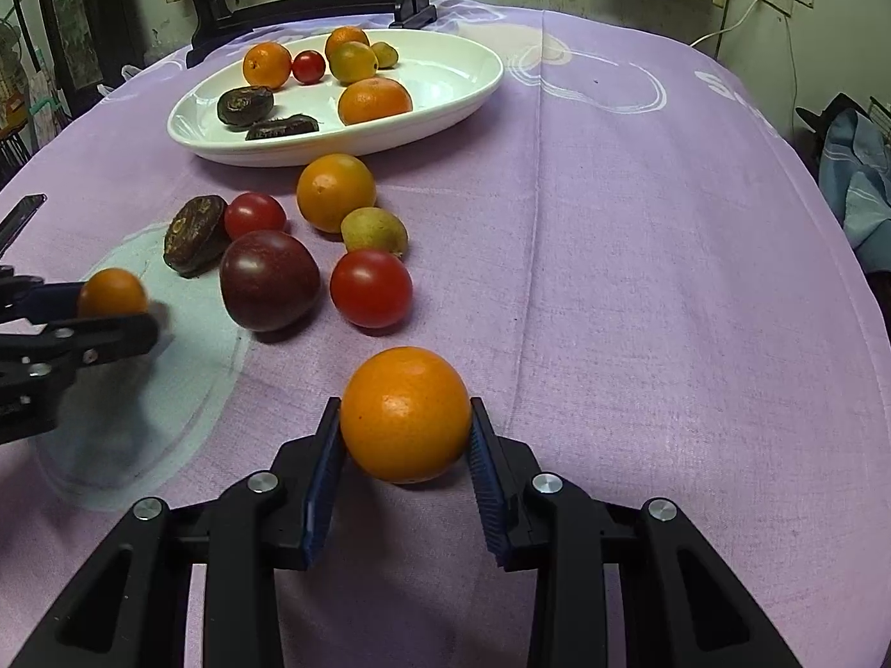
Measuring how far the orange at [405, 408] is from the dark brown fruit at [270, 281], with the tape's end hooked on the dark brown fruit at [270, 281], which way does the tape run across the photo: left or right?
Right

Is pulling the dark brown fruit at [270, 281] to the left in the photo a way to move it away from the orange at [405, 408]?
Yes

